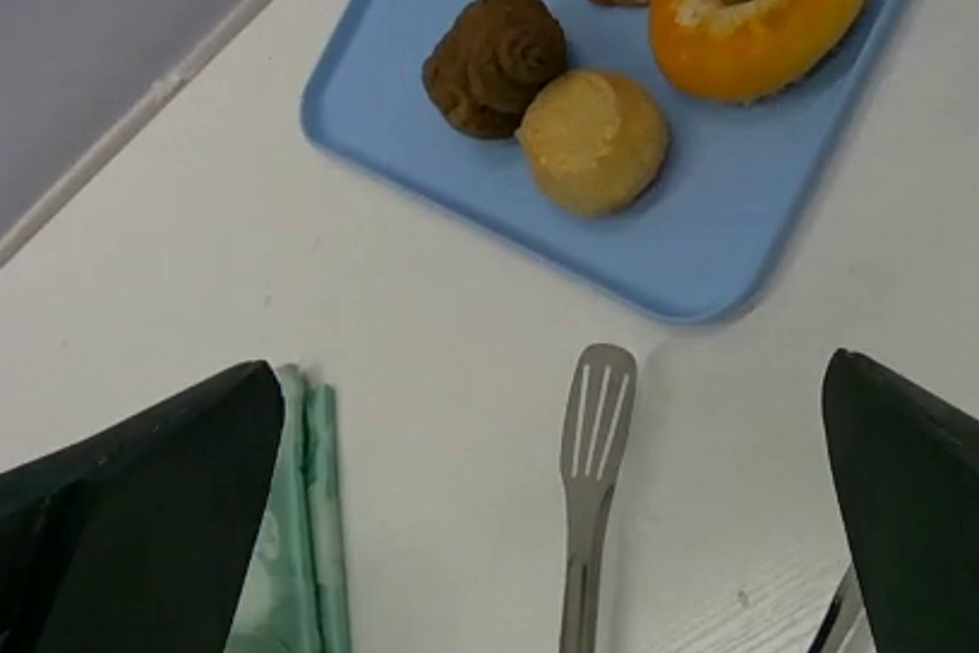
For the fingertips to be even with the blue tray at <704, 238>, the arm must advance 18.2 centimeters.
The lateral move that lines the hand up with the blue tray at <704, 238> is 5.7 centimeters right.
